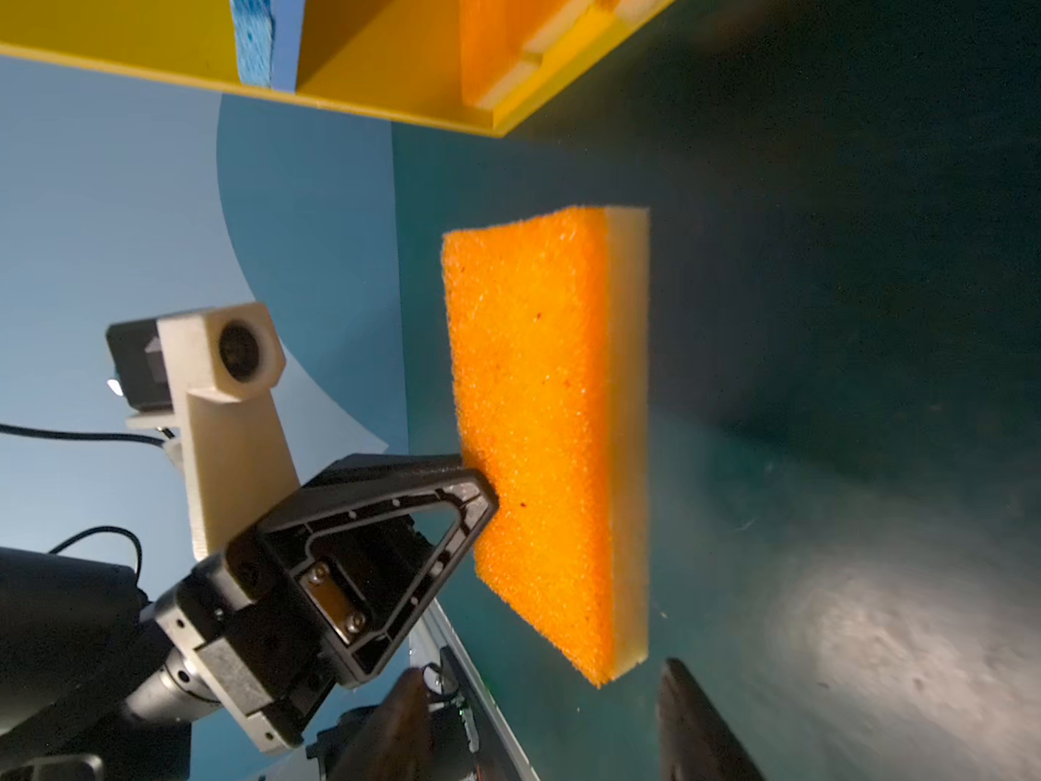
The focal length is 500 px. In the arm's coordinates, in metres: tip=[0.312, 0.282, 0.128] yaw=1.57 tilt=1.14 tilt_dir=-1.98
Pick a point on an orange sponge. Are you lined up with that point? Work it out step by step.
Orange sponge: pixel (545, 281)
Where the gripper would land if it went straight down: (877, 569)
Offset right in the picture: about -0.025 m
Offset up in the picture: about 0.076 m
Picture right, in the arm's axes = (cos(yaw), sin(yaw)) = (cos(1.57), sin(1.57)) = (0.001, 1.000)
Picture up, in the arm's axes = (-sin(yaw), cos(yaw)) = (-1.000, 0.001)
Move = offset right * picture right + offset up * picture up = -0.025 * (0.001, 1.000) + 0.076 * (-1.000, 0.001) = (-0.076, -0.025) m
Goal = tip + move = (0.312, 0.282) + (-0.076, -0.025) = (0.236, 0.257) m
Distance to move = sqrt((-0.076)^2 + (-0.025)^2) = 0.080 m
Lined up (within 0.02 m)? 0.080 >= 0.02, so no
